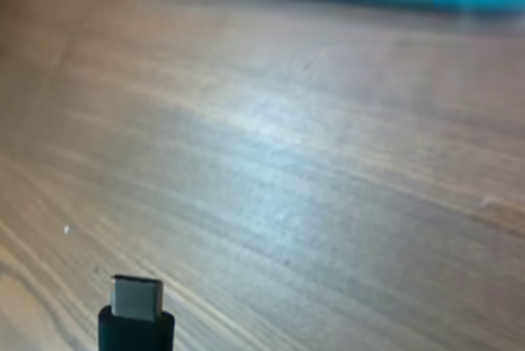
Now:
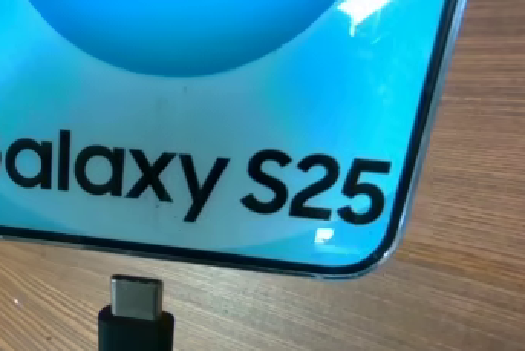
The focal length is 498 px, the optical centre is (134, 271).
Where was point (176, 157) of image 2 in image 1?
moved
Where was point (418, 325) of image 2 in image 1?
[503, 301]
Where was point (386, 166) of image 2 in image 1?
moved
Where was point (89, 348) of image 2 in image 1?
hidden
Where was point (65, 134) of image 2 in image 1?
moved
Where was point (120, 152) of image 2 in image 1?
moved
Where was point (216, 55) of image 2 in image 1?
out of view
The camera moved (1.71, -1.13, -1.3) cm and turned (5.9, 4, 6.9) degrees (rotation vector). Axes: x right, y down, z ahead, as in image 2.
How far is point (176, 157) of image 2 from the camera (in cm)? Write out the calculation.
Match in image 1: it moved, so can't triangulate
Depth ≈ 6.8 cm
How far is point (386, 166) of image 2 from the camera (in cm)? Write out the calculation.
Match in image 1: it moved, so can't triangulate
Depth ≈ 6.4 cm
